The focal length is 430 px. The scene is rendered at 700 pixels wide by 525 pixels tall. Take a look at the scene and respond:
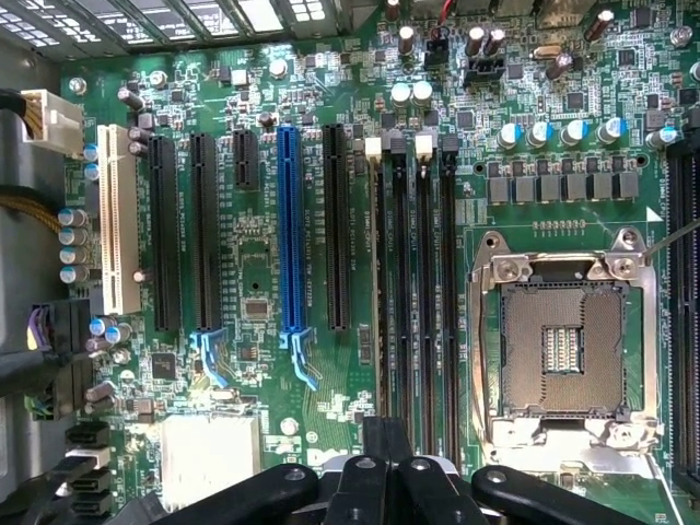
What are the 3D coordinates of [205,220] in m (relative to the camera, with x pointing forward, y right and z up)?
(0.196, -0.066, 0.022)

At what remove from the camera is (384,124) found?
192 millimetres

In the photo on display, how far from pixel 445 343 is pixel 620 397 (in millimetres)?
77

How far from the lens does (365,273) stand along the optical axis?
194 mm

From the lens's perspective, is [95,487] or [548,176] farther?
[95,487]

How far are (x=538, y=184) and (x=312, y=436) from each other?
15.1 centimetres

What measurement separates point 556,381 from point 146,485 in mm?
199

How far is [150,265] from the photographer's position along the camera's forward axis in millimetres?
204

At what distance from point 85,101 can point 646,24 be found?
0.255 metres

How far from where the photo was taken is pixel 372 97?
0.192 m

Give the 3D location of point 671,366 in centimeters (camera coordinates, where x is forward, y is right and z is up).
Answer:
(18.0, 13.6, -4.2)

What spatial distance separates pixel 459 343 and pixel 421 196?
0.067m

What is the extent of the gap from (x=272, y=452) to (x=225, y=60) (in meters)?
0.185

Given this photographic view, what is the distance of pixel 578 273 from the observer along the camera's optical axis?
18.3 centimetres

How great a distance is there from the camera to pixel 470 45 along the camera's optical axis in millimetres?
179

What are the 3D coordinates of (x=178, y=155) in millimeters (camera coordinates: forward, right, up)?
(203, -81, 53)

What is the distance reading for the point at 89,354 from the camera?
0.659 ft

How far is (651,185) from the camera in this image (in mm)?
179

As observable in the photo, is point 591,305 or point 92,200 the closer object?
point 591,305

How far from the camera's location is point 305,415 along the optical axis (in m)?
0.199

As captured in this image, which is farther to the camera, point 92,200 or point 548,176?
point 92,200
